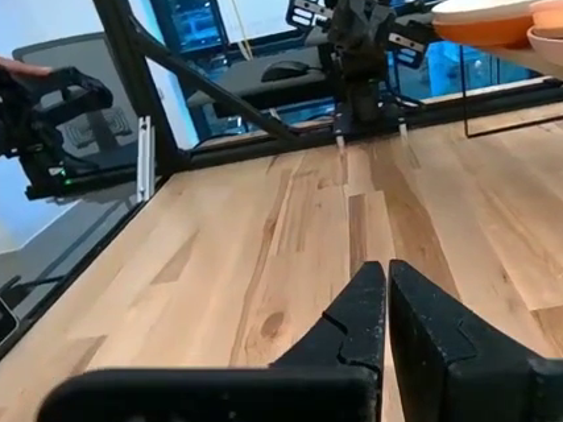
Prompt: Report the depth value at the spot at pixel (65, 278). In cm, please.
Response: 53.4cm

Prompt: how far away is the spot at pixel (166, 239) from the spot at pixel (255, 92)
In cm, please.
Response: 58.8cm

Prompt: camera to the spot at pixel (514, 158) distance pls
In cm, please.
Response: 50.9cm

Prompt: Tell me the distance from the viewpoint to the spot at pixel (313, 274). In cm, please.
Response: 40.7cm

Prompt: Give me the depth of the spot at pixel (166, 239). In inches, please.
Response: 22.2in

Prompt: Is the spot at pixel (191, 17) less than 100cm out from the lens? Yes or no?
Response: no

